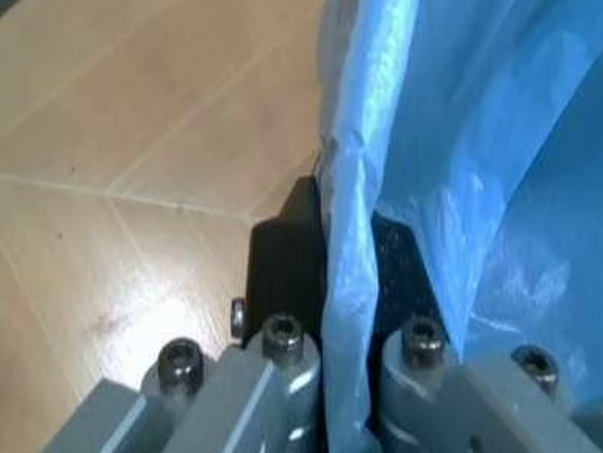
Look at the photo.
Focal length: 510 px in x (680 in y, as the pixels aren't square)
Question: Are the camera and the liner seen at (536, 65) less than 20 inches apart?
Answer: yes

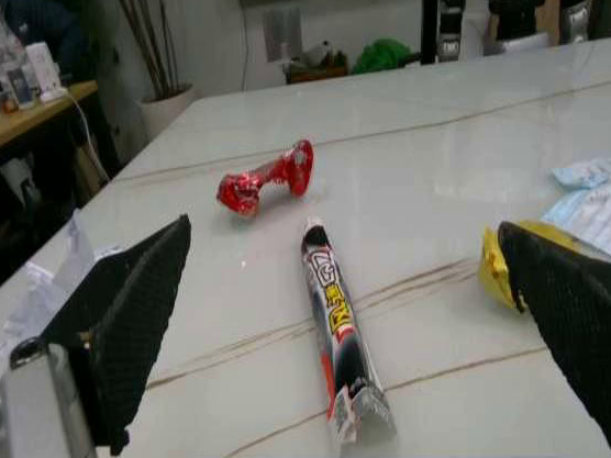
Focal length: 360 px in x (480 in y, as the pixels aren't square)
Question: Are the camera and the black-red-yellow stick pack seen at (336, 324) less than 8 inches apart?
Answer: no

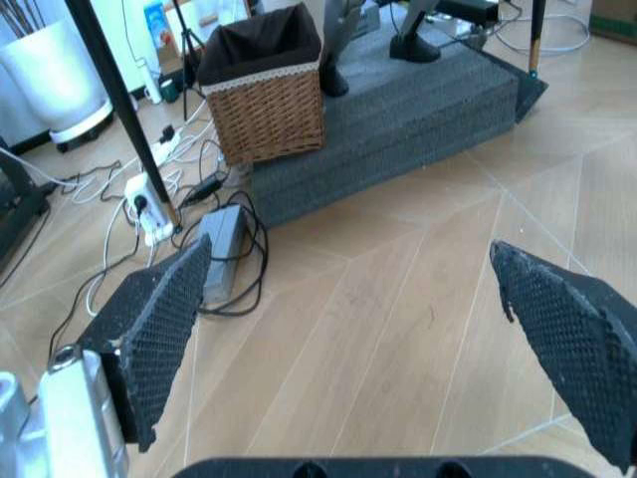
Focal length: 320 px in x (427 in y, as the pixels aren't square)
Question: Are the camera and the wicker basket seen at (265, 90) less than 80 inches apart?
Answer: yes

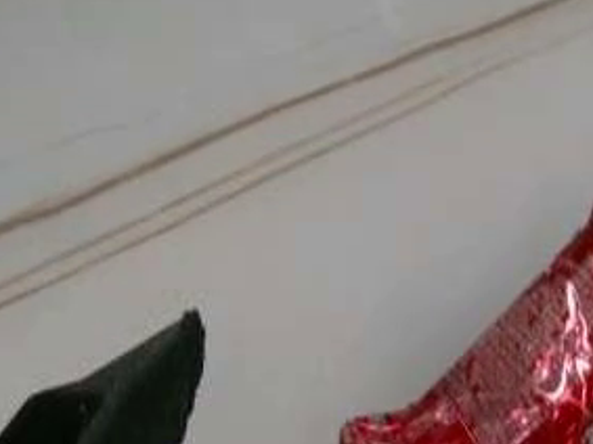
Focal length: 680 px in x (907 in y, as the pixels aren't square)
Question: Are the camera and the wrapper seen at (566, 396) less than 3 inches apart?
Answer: no

